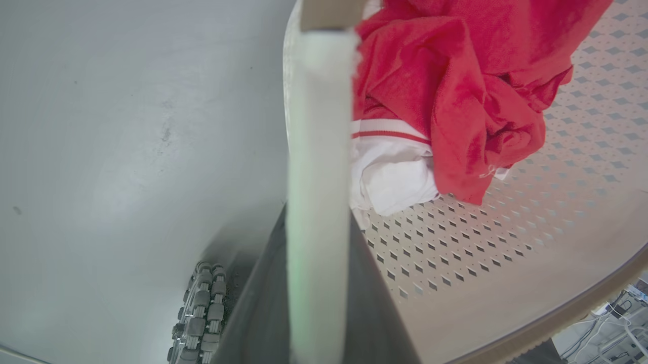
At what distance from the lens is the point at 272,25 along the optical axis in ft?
0.998

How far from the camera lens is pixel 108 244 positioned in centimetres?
39.5

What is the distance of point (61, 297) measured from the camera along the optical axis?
0.423 meters

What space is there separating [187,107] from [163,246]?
25.2 cm

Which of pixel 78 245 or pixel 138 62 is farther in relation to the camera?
pixel 78 245

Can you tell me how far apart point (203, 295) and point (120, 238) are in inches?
7.55

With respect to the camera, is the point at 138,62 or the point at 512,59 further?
the point at 138,62

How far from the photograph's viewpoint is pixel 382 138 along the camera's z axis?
0.618 ft

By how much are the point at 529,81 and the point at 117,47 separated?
1.388 ft

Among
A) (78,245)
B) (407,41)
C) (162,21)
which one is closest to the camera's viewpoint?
(407,41)

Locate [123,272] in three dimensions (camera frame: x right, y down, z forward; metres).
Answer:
(-0.355, 0.177, 0.426)

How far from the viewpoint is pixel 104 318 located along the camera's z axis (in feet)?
1.531

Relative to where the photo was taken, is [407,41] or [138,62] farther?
[138,62]

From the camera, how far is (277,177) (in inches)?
16.09

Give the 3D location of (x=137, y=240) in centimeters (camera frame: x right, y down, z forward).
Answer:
(-30.9, 11.2, 40.3)

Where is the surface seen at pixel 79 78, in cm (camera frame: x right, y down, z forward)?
(-29.8, -11.6, 28.7)

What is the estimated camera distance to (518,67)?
0.179 metres

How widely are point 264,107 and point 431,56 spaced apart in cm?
24.0

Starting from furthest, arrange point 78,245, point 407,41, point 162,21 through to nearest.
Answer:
point 78,245 > point 162,21 > point 407,41

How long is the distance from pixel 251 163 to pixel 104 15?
24.7 cm

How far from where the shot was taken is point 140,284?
44.6cm

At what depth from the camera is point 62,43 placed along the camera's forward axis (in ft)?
0.888

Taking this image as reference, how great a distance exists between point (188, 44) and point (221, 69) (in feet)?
0.150
